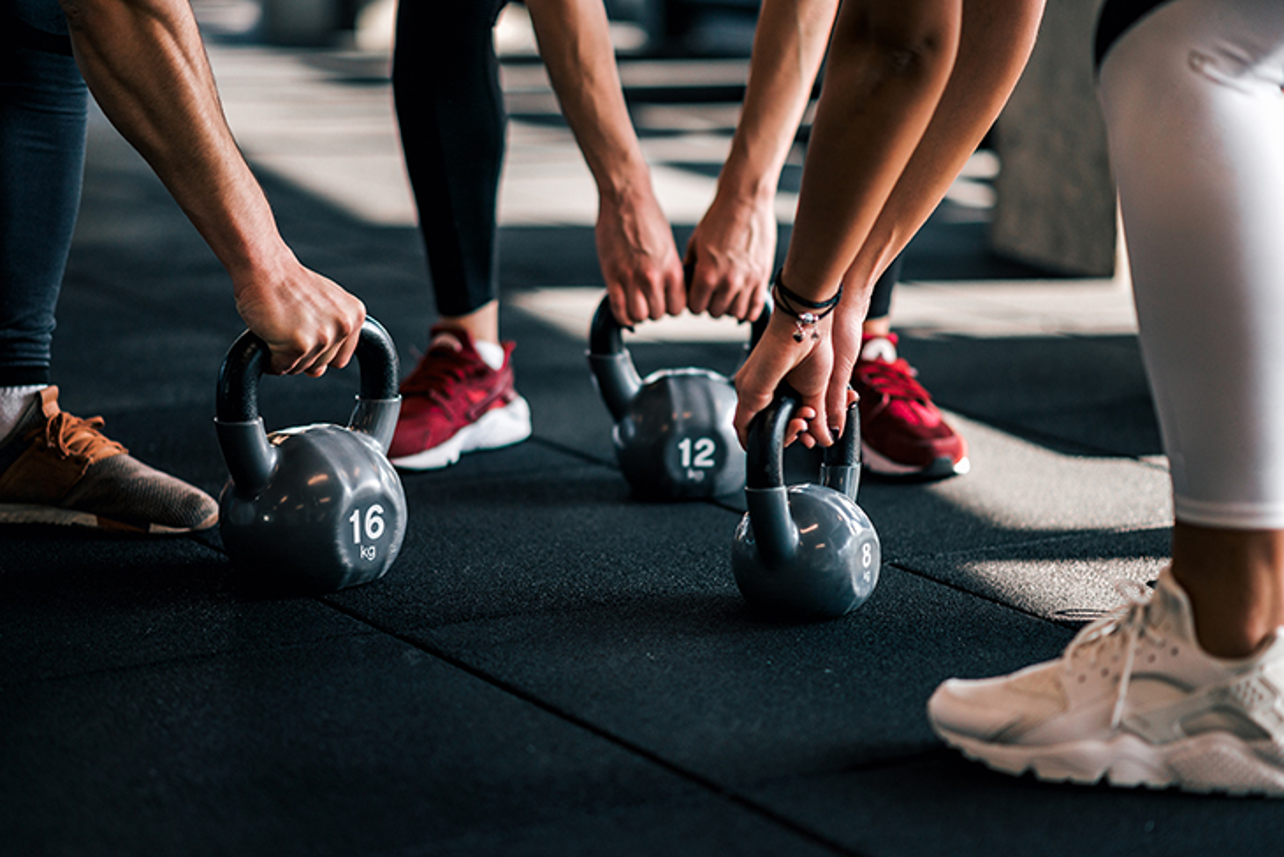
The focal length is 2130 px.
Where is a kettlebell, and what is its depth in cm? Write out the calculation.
Pixel: (310, 477)
Edges: (257, 336), (324, 590)
Apparent size = √((324 − 257)² + (590 − 336)²) = 263 px
Real size ≈ 26.1 cm
Depth = focal length × real size ÷ apparent size = 2130 × 26.1 ÷ 263 = 211.4 cm
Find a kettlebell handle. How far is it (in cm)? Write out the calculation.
Pixel: (248, 419)
Edges: (215, 426), (400, 370)
Apparent size = √((400 − 215)² + (426 − 370)²) = 193 px
Real size ≈ 18.9 cm
Depth = focal length × real size ÷ apparent size = 2130 × 18.9 ÷ 193 = 208.6 cm
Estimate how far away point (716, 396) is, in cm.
249.2
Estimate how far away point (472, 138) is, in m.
2.713
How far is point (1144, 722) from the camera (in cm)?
174.6
